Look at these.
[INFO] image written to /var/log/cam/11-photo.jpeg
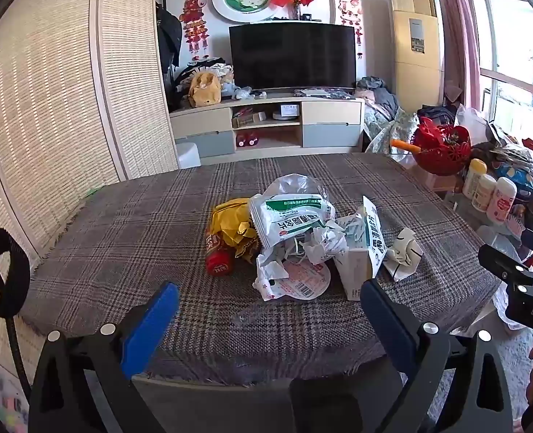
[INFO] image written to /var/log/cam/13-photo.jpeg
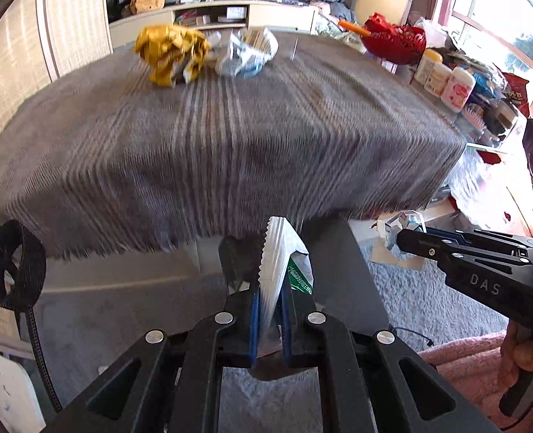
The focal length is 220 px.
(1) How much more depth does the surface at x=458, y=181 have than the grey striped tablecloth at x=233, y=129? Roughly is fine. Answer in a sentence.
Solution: Taking the grey striped tablecloth at x=233, y=129 as the reference, the surface at x=458, y=181 is farther away by 8 inches.
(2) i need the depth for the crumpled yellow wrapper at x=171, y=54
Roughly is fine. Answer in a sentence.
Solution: The depth of the crumpled yellow wrapper at x=171, y=54 is 7 inches.
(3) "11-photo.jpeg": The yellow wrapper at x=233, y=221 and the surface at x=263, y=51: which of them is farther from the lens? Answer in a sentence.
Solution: Of the yellow wrapper at x=233, y=221 and the surface at x=263, y=51, the camera is farther from the surface at x=263, y=51.
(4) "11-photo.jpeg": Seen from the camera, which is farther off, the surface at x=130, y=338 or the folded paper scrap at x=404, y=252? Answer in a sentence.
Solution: Seen from the camera, of the surface at x=130, y=338 and the folded paper scrap at x=404, y=252 the further one is the folded paper scrap at x=404, y=252.
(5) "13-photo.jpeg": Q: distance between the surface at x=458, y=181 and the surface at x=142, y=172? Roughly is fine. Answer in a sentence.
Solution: distance from the surface at x=458, y=181 to the surface at x=142, y=172 is roughly 24 inches
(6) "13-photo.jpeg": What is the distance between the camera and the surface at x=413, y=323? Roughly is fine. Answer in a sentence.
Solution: The z-distance from the camera to the surface at x=413, y=323 is 18 inches.
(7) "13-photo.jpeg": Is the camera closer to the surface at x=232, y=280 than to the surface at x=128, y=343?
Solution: Yes.
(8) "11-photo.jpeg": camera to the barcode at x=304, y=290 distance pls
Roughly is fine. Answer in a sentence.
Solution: Measured from the camera, the barcode at x=304, y=290 is 10 inches away.
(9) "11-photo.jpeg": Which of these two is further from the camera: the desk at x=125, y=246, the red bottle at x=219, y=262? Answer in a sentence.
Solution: In terms of distance to the camera, between the desk at x=125, y=246 and the red bottle at x=219, y=262 the larger belongs to the desk.
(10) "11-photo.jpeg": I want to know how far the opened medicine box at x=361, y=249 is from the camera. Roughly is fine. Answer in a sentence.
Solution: Looking through the camera, the opened medicine box at x=361, y=249 is about 9 inches away.
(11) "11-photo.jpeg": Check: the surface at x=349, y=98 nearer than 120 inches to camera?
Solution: Yes.
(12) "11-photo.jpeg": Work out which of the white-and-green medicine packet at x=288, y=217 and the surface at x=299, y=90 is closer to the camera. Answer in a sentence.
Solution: Of the white-and-green medicine packet at x=288, y=217 and the surface at x=299, y=90, nearest the camera position is the white-and-green medicine packet at x=288, y=217.
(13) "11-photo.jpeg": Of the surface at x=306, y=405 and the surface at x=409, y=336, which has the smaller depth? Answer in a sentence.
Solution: Of the surface at x=306, y=405 and the surface at x=409, y=336, the lower depth value goes to the surface at x=409, y=336.
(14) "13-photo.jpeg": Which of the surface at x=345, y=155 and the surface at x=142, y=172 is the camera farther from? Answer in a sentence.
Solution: Ranking the surface at x=345, y=155 and the surface at x=142, y=172 by depth, the farther comes out as the surface at x=345, y=155.
